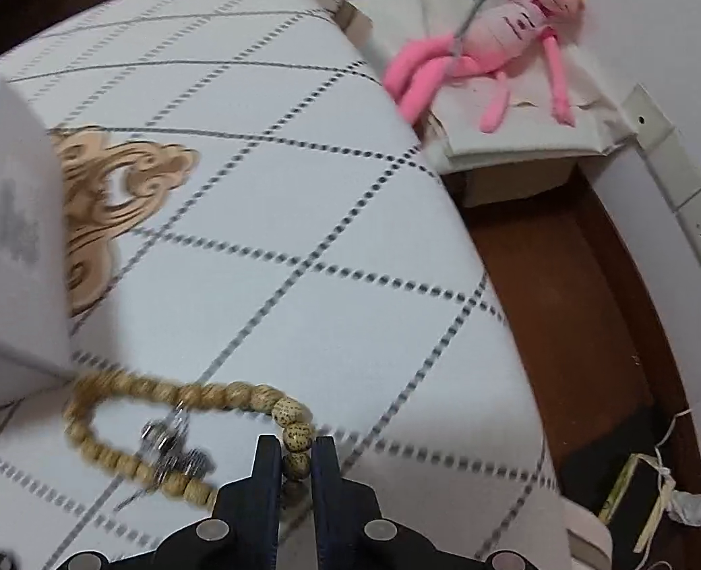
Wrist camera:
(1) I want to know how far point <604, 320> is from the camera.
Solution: 0.64 meters
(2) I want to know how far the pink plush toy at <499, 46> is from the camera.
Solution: 0.54 meters
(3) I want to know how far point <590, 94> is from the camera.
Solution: 0.53 meters
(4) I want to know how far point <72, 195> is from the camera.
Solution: 0.16 meters
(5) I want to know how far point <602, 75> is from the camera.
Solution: 0.51 meters
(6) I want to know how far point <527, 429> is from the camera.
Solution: 0.13 meters
